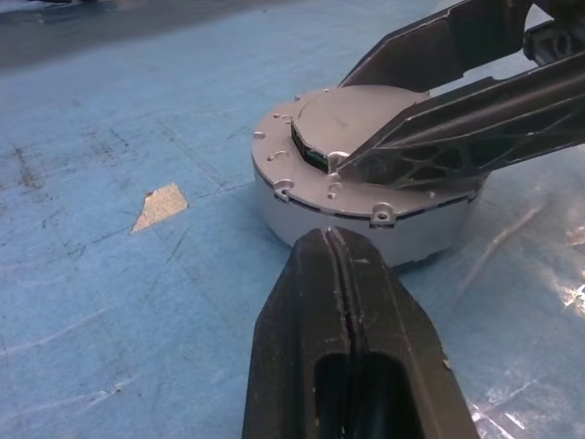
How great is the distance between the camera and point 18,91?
31.3 centimetres

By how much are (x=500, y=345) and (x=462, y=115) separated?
7.4cm

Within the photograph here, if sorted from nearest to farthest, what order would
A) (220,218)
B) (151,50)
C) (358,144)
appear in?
(358,144) → (220,218) → (151,50)

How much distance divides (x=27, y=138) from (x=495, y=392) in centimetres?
28.8

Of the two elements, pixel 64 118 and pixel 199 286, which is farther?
pixel 64 118

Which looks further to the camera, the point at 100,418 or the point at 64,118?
the point at 64,118

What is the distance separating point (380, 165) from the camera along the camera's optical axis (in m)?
0.12

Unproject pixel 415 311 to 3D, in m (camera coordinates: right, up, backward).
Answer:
(0.021, -0.016, -0.068)

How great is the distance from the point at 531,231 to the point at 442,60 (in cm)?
8.1

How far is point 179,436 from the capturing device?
0.11m

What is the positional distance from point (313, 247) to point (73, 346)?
0.324ft

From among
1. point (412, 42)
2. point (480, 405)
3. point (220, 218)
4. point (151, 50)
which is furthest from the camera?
point (151, 50)

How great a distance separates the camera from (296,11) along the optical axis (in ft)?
1.54

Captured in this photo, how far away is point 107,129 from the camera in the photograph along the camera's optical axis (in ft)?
0.83

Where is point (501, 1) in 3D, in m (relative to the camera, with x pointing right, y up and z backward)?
(0.078, 0.082, -0.146)

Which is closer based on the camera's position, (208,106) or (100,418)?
(100,418)

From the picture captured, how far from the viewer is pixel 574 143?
4.04 inches

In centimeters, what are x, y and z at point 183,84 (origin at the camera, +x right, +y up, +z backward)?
(-8.6, 10.6, -30.6)

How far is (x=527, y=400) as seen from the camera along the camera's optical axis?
0.11 meters

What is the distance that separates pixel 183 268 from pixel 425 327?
11.3 centimetres

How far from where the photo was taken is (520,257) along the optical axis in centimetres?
15.4

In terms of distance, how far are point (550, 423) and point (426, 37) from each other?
13.8 cm

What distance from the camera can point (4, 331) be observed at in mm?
137
